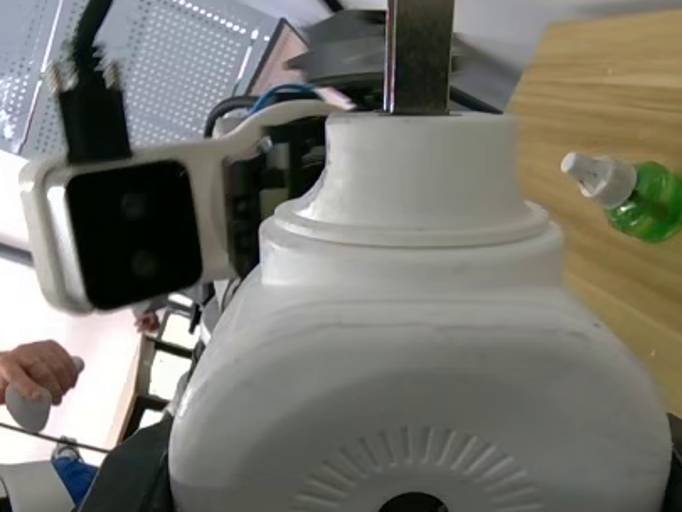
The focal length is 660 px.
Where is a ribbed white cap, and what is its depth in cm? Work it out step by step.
Pixel: (605, 179)
Edge pixels: (563, 159), (631, 193)
Size in the image = sqrt((631 - 563)**2 + (193 - 159)**2) = 76 px
Real size ~ 4.6 cm
Distance = focal length * real size / size in the image = 660 * 4.6 / 76 = 39.9 cm
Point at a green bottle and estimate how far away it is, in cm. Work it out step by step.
Pixel: (647, 199)
Edge pixels: (609, 219), (637, 163)
Size in the image = sqrt((637 - 609)**2 + (219 - 163)**2) = 63 px
Real size ~ 3.7 cm
Distance = focal length * real size / size in the image = 660 * 3.7 / 63 = 38.8 cm
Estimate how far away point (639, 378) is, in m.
0.069
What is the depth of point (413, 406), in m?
0.068
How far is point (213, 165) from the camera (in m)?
0.205
